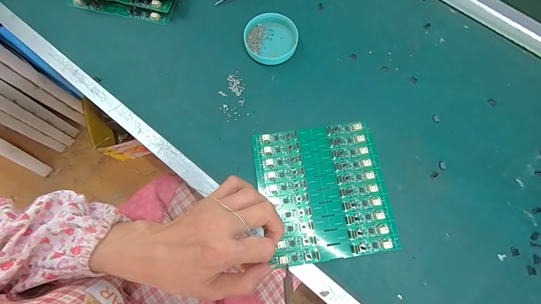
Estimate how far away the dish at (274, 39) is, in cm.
30.8
